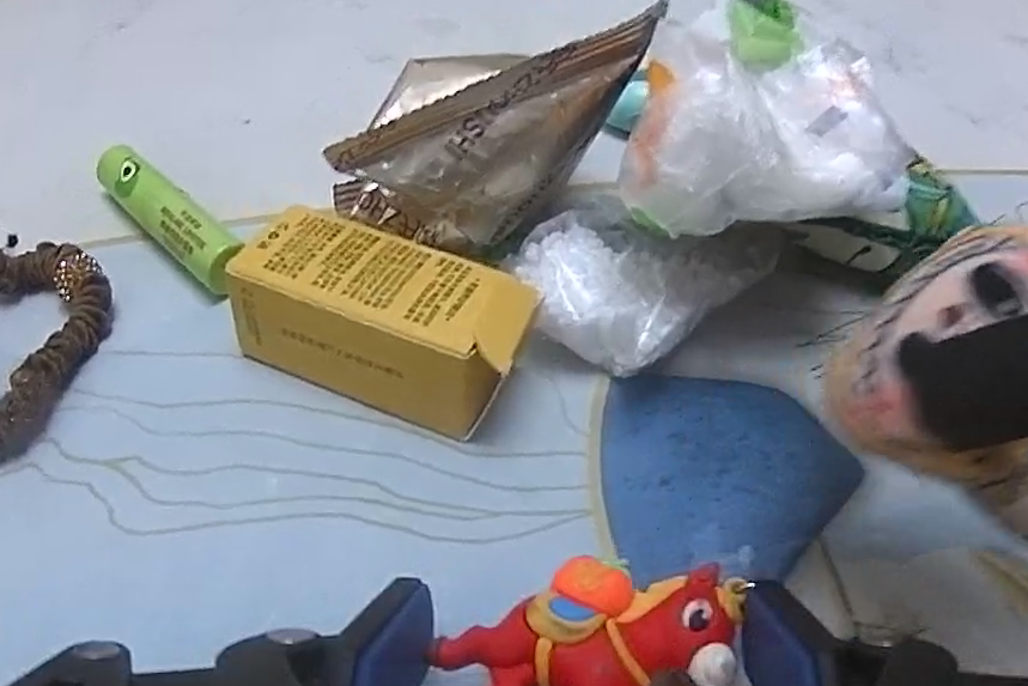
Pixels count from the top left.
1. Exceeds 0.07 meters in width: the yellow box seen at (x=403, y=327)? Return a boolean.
false
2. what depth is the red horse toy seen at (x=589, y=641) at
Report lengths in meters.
Estimated at 0.146 meters.
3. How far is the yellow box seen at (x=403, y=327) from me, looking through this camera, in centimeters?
Depth: 20.2 centimeters.
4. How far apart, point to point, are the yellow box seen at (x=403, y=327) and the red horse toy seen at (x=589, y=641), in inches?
It's about 3.6 inches.
